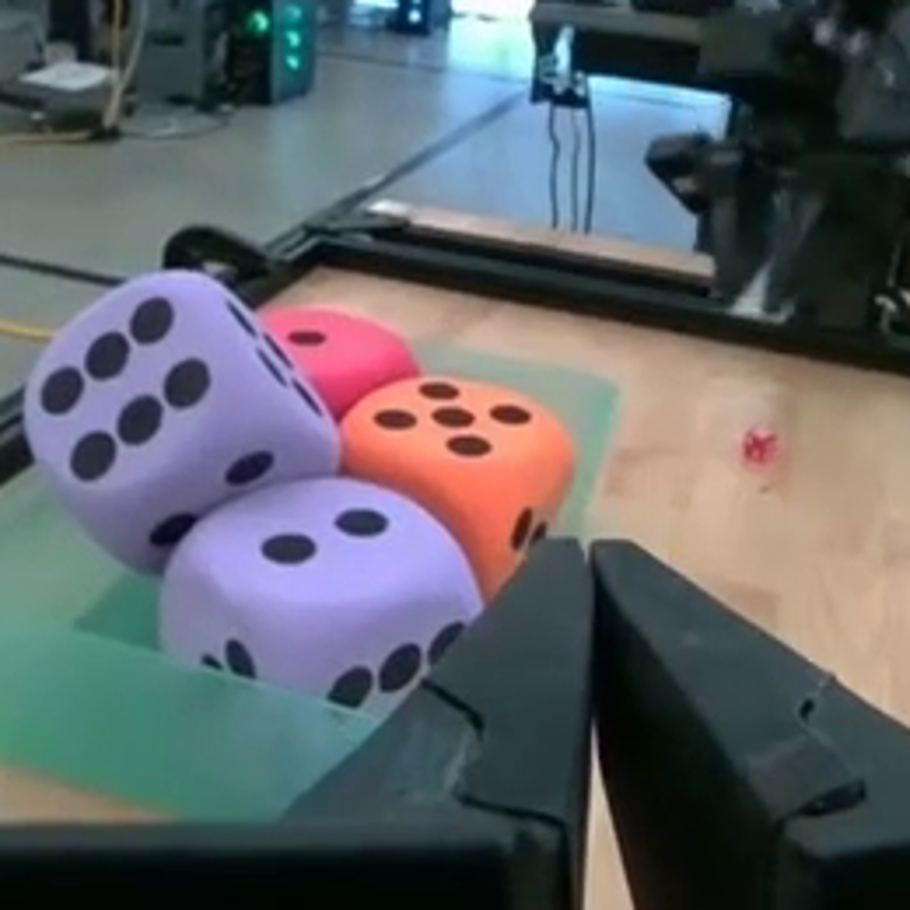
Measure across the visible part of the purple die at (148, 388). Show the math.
Actual size: about 7.9 cm
Edge pixels: (92, 308), (224, 498)
Size in pixels = sqrt((224 - 92)^2 + (498 - 308)^2) = 231 px
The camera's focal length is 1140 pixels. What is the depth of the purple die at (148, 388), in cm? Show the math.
Distance = focal length * actual size / size in pixels = 1140 * 7.9 / 231 = 39.0 cm
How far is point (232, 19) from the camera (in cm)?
443.7
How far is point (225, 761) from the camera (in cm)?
33.8
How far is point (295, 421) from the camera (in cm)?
38.3
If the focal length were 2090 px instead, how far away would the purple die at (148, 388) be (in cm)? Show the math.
Distance = focal length * actual size / size in pixels = 2090 * 7.9 / 231 = 71.5 cm
